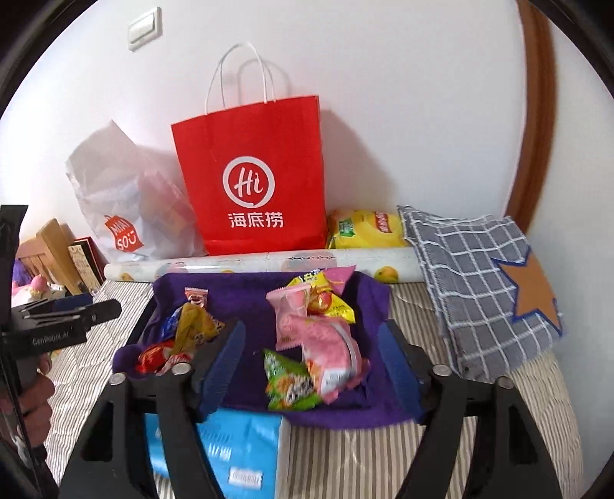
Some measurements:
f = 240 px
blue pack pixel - column 238, row 449
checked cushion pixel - column 479, row 284
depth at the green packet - 7.8 in
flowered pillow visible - N
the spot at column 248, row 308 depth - 13.0 in
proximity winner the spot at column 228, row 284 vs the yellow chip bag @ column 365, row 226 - the spot at column 228, row 284
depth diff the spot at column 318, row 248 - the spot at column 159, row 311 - 3.5 in
